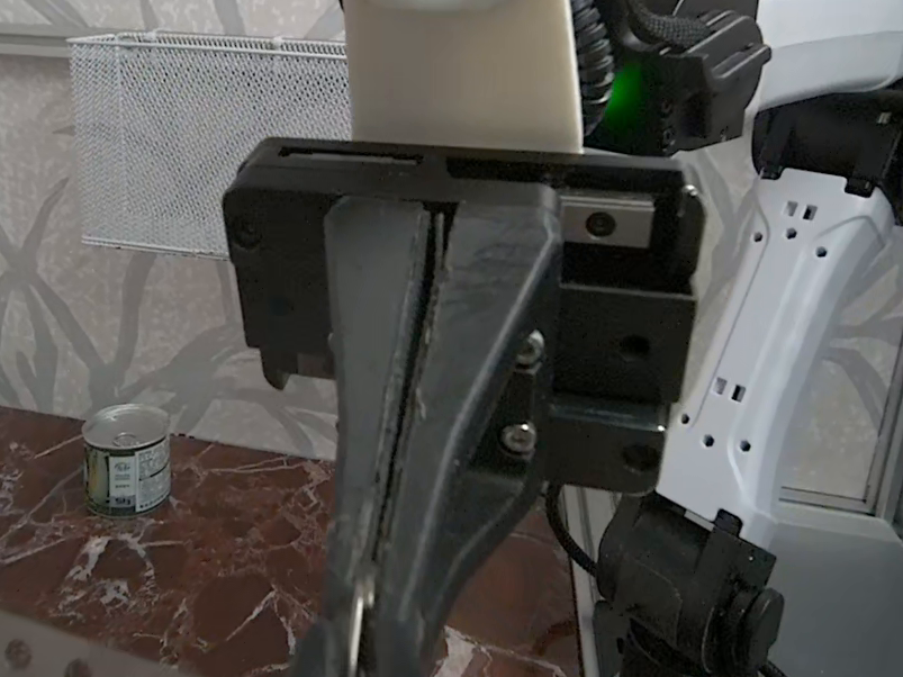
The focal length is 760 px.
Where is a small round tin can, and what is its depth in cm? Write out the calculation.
Position in the image: (128, 433)
Edges: (83, 459), (169, 459)
Size in pixels = 169 - 83 = 86 px
True size ≈ 7.0 cm
Distance = focal length * true size / size in pixels = 760 * 7.0 / 86 = 61.9 cm
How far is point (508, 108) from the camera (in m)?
0.160
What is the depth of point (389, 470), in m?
0.118
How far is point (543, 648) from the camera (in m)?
0.533
